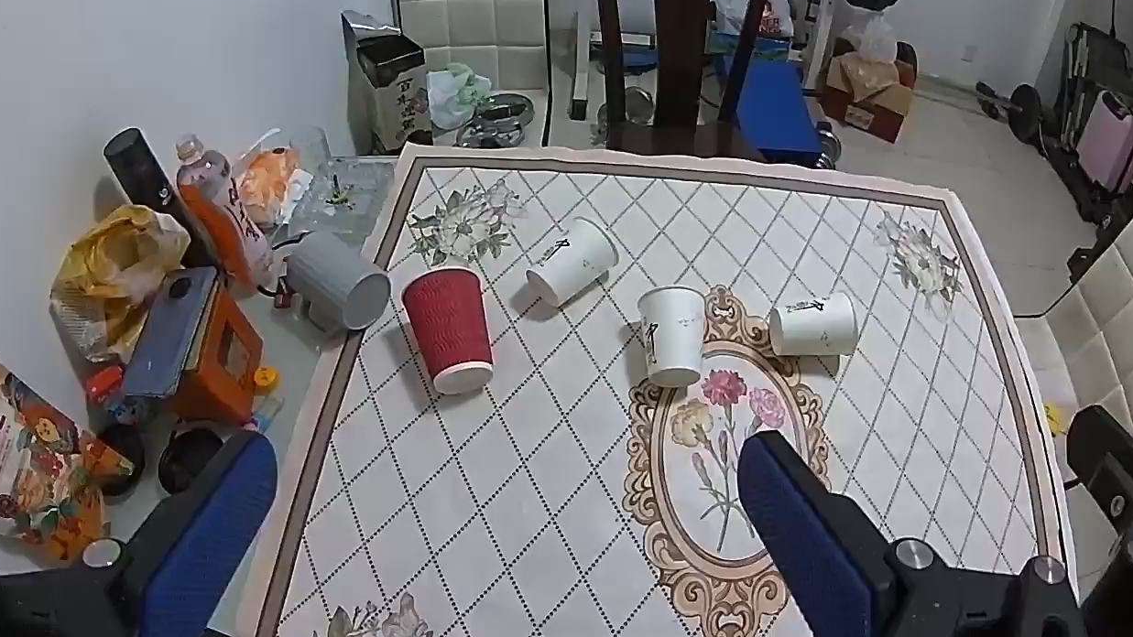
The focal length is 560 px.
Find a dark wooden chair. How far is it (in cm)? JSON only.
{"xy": [674, 34], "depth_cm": 125.1}
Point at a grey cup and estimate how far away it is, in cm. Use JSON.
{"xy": [340, 281], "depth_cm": 60.6}
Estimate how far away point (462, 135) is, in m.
1.387
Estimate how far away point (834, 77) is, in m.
1.967
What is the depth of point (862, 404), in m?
0.527
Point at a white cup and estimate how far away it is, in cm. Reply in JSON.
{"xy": [573, 263], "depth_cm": 62.2}
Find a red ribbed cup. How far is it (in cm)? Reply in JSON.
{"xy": [450, 331], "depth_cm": 56.1}
